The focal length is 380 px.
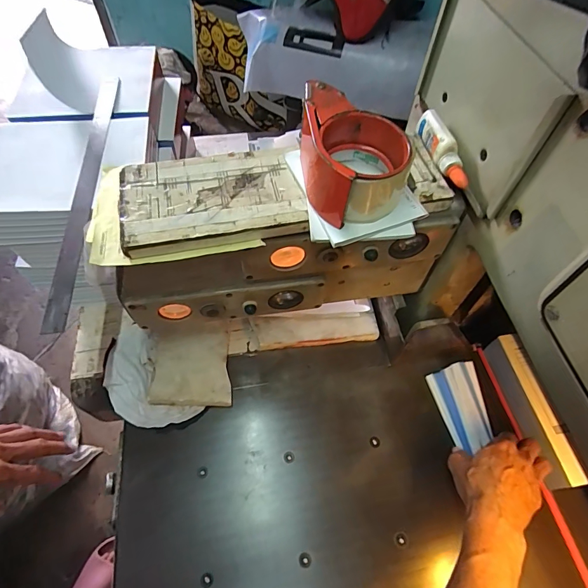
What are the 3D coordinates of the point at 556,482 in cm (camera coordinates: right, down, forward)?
(33.2, 23.9, 48.6)

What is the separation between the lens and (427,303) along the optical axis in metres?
0.541

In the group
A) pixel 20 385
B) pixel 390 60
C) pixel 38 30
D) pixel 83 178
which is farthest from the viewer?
pixel 20 385

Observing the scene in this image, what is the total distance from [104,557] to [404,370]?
1.145m

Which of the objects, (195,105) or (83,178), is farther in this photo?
(195,105)

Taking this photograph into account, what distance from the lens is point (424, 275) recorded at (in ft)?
1.669

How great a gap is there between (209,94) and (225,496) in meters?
1.208

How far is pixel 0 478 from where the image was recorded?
420 mm

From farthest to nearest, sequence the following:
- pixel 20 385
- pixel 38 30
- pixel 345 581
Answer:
pixel 20 385 → pixel 38 30 → pixel 345 581

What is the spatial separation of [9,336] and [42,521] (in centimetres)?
77.4

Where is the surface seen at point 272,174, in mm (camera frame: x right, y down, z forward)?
(-21, -120, 387)

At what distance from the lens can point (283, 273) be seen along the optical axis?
437 millimetres

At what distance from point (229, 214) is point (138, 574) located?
1.381 ft

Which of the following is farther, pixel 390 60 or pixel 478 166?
pixel 390 60

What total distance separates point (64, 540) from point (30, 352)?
0.742 metres

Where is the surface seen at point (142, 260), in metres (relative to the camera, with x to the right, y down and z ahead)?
(-0.139, -0.031, 0.353)

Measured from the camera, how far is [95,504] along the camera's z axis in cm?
127.2

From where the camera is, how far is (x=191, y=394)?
1.752 ft

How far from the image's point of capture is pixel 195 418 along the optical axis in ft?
1.776

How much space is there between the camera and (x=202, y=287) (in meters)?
0.444

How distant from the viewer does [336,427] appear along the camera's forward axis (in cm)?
54.1

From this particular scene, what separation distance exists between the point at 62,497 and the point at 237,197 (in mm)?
1387

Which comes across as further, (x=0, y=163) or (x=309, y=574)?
(x=0, y=163)
